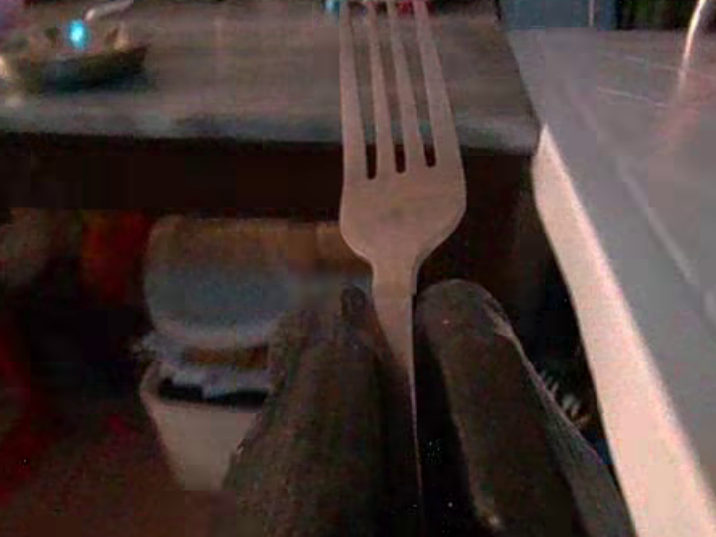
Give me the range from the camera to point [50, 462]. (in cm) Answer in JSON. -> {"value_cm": 93.8}
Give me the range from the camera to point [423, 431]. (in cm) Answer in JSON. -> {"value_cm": 7.4}
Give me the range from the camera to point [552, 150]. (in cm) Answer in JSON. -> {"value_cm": 39.0}
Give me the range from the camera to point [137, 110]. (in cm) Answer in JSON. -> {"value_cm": 44.6}
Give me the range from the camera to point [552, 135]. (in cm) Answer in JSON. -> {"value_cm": 40.8}
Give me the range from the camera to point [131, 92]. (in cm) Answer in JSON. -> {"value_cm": 48.2}
